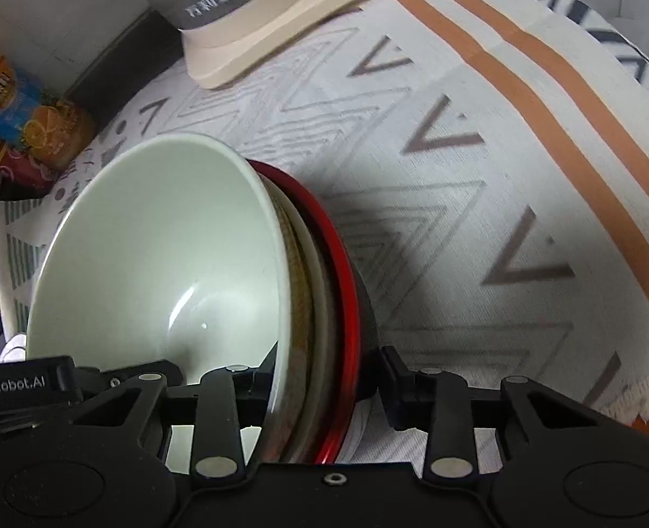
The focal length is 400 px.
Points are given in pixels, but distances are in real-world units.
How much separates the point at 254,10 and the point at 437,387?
0.934ft

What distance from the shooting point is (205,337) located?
188 mm

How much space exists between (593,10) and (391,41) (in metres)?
0.143

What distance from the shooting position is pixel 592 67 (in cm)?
16.9

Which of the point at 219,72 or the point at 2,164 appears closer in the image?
the point at 219,72

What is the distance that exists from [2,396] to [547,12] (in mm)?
349

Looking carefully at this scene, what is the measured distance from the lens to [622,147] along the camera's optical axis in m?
0.156

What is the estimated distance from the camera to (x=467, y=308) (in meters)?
0.176

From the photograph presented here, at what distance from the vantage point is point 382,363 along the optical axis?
11.8 cm

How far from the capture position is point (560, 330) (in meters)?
0.155

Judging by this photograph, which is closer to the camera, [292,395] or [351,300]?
[292,395]

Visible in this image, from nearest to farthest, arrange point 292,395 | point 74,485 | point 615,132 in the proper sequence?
point 74,485 → point 292,395 → point 615,132

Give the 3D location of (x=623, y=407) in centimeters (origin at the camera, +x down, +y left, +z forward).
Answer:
(6.7, -13.7, 13.8)

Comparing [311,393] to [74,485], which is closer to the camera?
[74,485]

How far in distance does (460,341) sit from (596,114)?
140mm

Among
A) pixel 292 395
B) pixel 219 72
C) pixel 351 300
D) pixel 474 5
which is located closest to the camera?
pixel 292 395

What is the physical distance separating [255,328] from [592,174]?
7.02 inches

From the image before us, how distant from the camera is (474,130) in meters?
0.193

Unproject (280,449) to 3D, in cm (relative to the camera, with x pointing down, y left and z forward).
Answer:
(4.8, 1.2, 9.5)

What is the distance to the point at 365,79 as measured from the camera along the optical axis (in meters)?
0.239

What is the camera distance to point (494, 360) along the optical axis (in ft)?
0.539

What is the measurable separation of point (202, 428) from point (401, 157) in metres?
0.177

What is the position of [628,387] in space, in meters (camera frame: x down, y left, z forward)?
(0.057, -0.137, 0.137)
